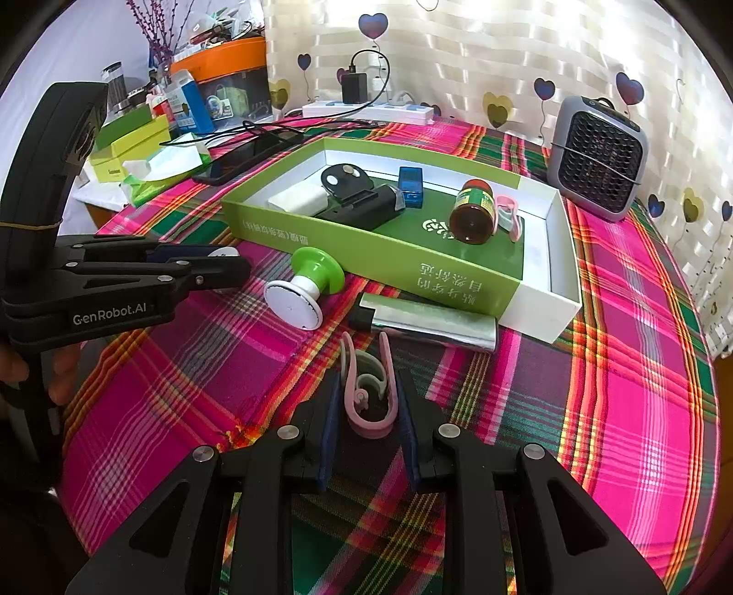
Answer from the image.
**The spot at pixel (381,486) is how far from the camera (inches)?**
It's about 3.9 inches away.

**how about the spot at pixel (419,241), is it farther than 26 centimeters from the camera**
no

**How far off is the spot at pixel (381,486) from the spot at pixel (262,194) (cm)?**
That's roughly 22.6 centimeters.

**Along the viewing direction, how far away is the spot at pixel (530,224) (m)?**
0.209 meters.

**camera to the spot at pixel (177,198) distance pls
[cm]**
27.0 centimeters or so.

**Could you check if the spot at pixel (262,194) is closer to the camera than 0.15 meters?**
no

